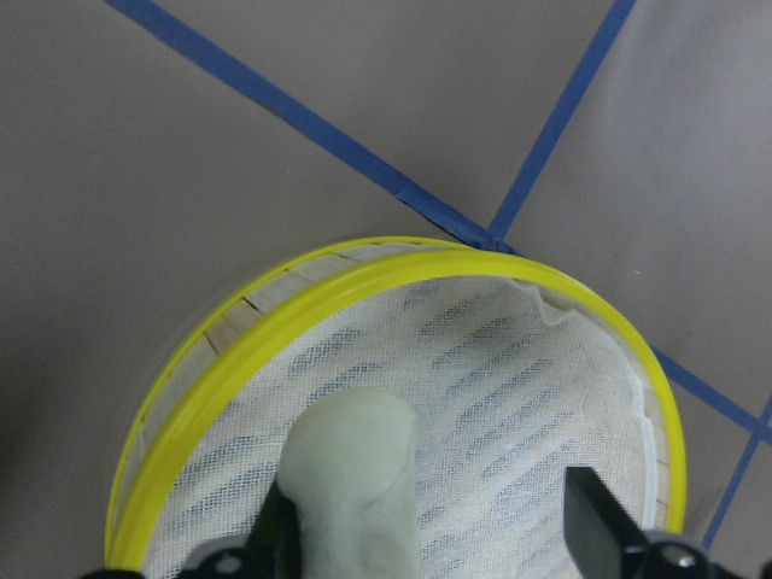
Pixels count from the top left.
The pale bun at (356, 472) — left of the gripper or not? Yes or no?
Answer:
yes
